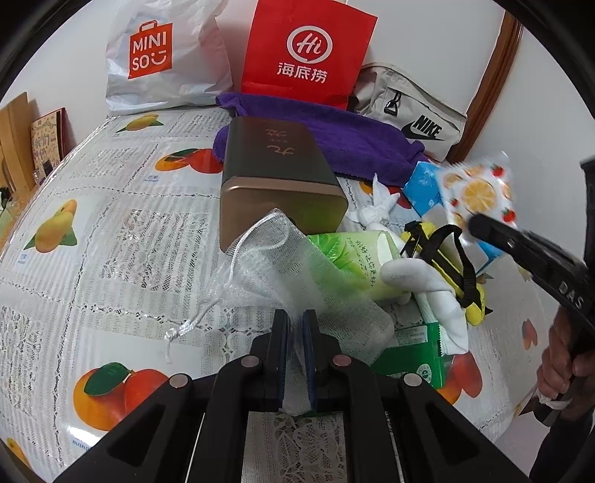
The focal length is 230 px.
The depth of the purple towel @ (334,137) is 0.360 m.
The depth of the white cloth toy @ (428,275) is 0.142 m.
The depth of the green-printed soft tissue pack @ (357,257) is 0.148 m.
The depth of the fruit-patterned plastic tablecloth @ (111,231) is 0.143 m.
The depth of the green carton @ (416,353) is 0.139 m.
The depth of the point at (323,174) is 0.150 m.
